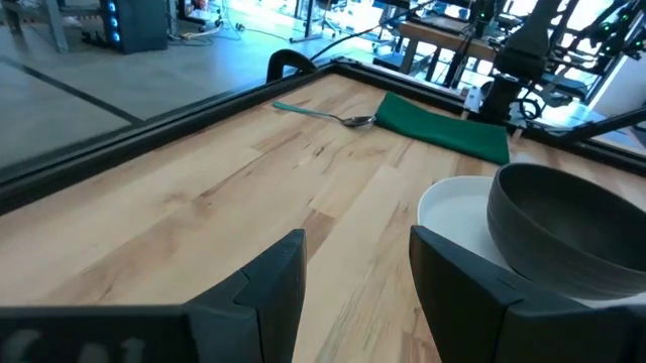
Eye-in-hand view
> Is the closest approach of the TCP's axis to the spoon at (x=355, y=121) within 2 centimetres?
no
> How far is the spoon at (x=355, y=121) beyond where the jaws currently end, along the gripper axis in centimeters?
around 43.6 centimetres
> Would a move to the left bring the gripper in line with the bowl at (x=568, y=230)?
no
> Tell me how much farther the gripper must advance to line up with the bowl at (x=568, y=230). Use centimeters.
around 20.7 centimetres
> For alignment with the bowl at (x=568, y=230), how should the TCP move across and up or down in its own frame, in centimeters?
24.3 centimetres to the right, 10.5 centimetres down
